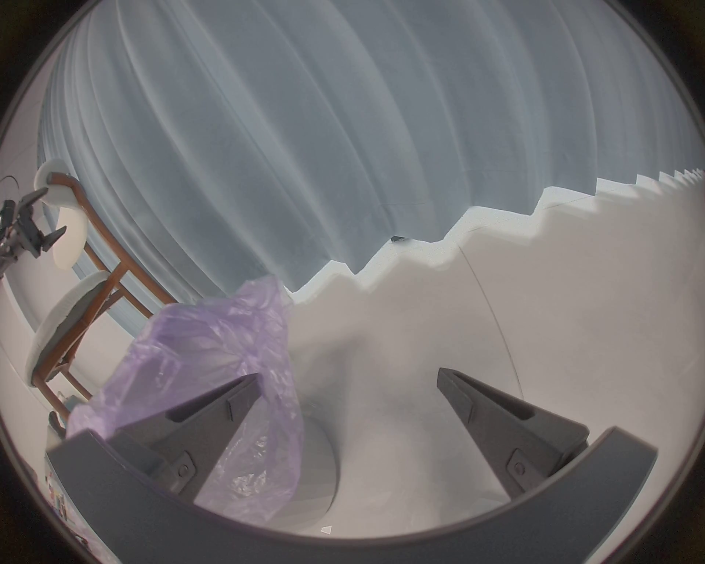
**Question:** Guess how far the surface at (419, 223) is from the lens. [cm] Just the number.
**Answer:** 35.9

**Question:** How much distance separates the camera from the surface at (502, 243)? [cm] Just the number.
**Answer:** 31.8

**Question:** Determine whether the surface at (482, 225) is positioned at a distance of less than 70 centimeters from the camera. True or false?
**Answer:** true

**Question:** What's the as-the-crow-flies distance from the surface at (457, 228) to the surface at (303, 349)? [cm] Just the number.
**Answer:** 44.6

